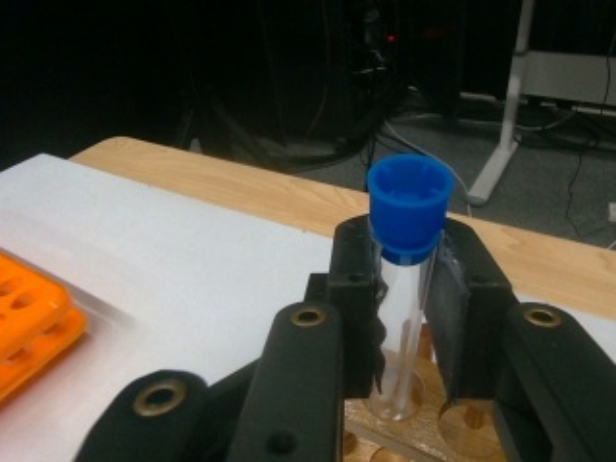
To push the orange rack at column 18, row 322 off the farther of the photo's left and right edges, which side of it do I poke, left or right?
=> left
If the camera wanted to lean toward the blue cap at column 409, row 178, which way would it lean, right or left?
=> right
